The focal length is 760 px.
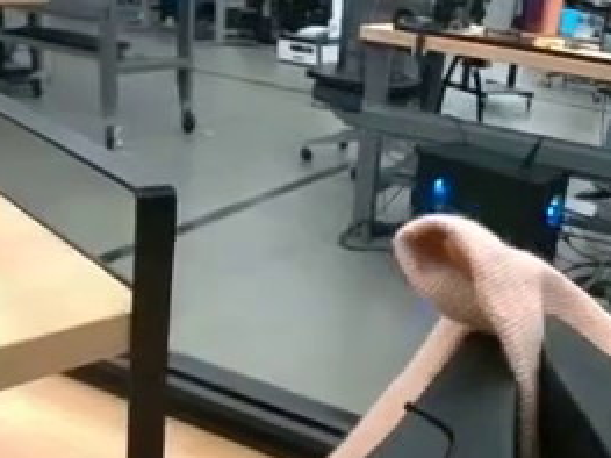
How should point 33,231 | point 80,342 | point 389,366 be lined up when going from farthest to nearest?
point 389,366, point 33,231, point 80,342

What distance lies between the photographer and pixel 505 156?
2.313m

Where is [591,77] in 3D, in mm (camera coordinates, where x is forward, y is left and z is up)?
(2154, -864, 458)

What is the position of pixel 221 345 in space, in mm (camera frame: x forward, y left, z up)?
(2104, 212, -312)

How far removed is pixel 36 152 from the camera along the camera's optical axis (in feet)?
11.582

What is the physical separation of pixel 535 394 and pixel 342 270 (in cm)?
251.6

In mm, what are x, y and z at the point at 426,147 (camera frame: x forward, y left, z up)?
(2451, -405, 269)

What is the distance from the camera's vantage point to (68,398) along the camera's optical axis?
0.421m

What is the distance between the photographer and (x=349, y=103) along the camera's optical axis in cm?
322.4

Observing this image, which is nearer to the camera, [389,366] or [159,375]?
[159,375]

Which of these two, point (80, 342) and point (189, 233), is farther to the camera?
point (189, 233)

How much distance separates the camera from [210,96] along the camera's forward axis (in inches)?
187.84

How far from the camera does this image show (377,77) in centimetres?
274.3

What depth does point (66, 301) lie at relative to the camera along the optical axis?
21.3cm

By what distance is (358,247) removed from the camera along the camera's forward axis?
2.796 metres

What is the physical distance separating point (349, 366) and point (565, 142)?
0.977 m

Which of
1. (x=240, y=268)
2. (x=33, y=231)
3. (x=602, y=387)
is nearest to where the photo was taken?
(x=602, y=387)

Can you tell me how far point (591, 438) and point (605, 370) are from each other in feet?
0.046

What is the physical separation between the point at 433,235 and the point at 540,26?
257.9 centimetres

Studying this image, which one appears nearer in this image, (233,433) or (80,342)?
(80,342)

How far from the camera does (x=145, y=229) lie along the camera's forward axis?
0.199m

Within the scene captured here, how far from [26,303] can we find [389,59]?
2.624m

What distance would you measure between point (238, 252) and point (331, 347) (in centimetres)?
70.2
